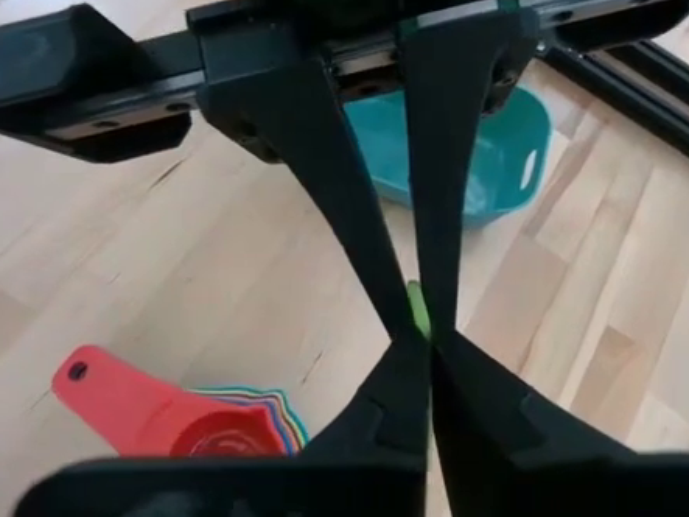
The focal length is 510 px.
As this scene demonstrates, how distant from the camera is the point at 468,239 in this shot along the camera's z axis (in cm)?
37.8

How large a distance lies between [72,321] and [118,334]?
3.0 cm

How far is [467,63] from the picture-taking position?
0.103 metres

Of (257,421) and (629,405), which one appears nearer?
(257,421)

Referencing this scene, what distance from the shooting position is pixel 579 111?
0.432m

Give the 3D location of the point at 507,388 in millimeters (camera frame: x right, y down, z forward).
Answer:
(24, 19, 71)

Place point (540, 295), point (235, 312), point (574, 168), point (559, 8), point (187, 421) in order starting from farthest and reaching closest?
point (574, 168) → point (540, 295) → point (235, 312) → point (187, 421) → point (559, 8)

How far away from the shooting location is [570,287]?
0.375 metres

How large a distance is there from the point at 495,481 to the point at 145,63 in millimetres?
115

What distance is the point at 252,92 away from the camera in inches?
4.16

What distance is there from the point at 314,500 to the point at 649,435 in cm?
40.0

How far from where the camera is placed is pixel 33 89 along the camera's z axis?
104 mm

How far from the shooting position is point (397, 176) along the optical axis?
38.5cm

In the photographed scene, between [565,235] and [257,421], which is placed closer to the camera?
[257,421]

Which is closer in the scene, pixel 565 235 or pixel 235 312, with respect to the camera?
pixel 235 312

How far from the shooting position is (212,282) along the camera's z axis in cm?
34.4

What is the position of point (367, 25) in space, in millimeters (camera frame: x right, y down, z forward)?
(5, -51, 108)

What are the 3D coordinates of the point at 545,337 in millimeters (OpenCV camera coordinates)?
(150, 58, 359)

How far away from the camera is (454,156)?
10.9cm

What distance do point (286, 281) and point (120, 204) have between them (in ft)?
0.412

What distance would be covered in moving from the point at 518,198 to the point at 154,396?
264mm

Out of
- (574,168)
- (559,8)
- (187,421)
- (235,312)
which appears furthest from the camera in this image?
(574,168)

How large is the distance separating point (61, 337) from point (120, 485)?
1.091 ft
